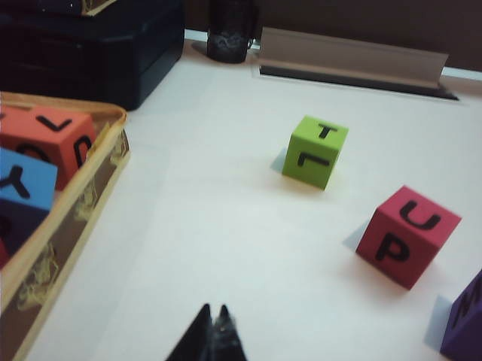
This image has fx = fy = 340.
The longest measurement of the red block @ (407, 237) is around 7.1 cm.
